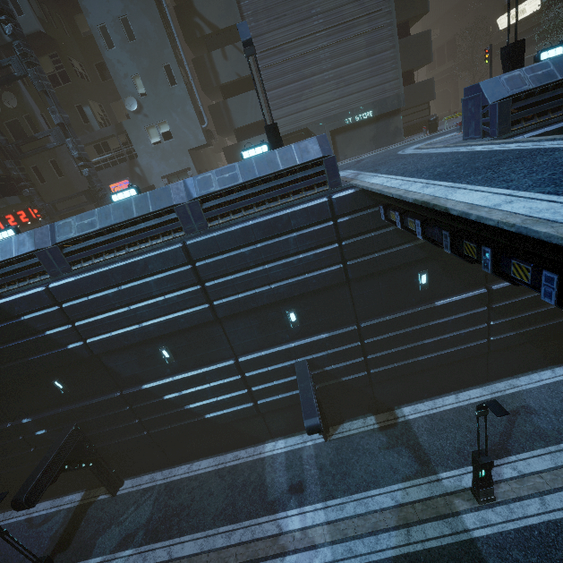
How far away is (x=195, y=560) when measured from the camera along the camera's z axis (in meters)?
12.0

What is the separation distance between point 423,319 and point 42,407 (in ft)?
62.6

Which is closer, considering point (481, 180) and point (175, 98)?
point (481, 180)

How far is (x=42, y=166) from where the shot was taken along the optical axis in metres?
21.1

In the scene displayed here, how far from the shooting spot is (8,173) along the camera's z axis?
19238 millimetres

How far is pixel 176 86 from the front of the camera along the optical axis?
19.7m

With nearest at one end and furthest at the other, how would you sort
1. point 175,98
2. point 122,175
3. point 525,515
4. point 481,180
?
point 481,180
point 525,515
point 175,98
point 122,175

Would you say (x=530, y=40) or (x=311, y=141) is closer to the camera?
(x=311, y=141)

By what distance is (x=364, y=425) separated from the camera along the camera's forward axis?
49.9 feet

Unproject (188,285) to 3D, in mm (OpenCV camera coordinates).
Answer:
(-3884, 153, 11944)

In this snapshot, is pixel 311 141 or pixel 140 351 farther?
pixel 140 351

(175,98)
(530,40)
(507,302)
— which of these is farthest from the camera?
(530,40)

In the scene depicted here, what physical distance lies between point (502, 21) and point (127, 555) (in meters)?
53.3

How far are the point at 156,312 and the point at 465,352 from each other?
1478 centimetres

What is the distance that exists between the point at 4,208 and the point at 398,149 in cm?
2734

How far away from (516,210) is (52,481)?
19.0 metres

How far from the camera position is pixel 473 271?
41.7 feet

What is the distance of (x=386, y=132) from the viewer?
20.5 meters

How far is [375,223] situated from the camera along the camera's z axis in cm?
1137

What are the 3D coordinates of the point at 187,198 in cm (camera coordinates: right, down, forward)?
(-374, -332, 1140)

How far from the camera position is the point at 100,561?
13027 millimetres

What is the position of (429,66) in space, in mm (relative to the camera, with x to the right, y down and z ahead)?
(23603, -34297, 45812)

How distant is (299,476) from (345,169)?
15.9 meters
